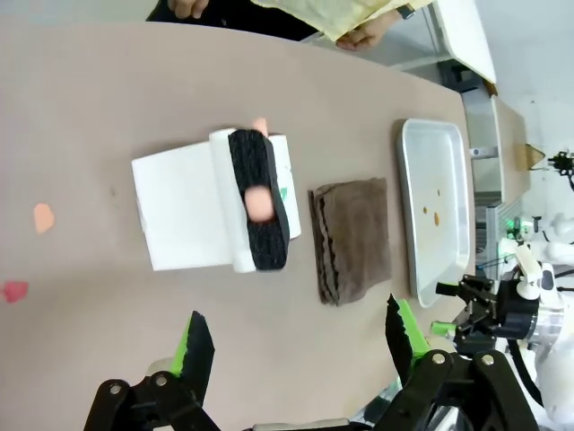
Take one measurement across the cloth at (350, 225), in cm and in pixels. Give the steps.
Actual size ~ 17.1 cm
Edge pixels: (346, 183), (359, 298)
Apparent size = sqrt((359 - 346)**2 + (298 - 183)**2) = 116 px
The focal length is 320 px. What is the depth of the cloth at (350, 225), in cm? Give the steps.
Distance from the camera = focal length * actual size / apparent size = 320 * 17.1 / 116 = 47.2 cm
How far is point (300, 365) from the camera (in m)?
0.415
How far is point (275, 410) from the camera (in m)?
0.389
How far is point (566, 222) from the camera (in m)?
1.981
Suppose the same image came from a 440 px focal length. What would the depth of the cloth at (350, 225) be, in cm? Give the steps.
Distance from the camera = focal length * actual size / apparent size = 440 * 17.1 / 116 = 64.9 cm
